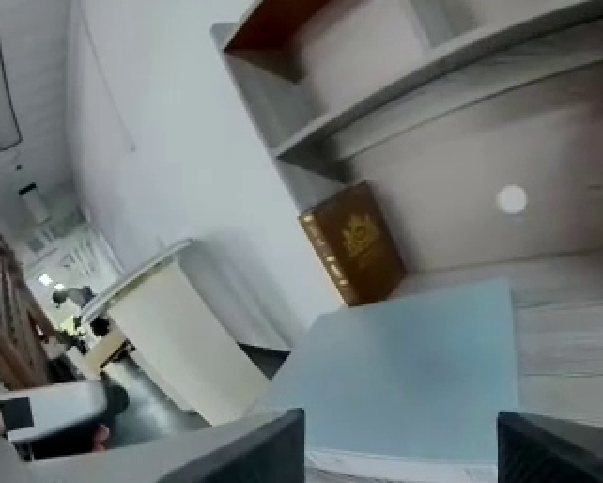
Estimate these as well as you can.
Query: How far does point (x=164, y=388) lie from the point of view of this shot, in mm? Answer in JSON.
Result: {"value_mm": 1469}
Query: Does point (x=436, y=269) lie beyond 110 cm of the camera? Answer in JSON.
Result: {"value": false}
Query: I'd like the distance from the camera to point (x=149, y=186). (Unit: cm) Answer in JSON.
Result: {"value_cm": 145.4}
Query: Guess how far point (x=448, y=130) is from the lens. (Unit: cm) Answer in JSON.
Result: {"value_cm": 39.2}
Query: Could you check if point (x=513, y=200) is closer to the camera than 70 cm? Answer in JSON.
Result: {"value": true}
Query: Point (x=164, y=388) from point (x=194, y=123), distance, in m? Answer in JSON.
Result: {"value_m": 1.335}
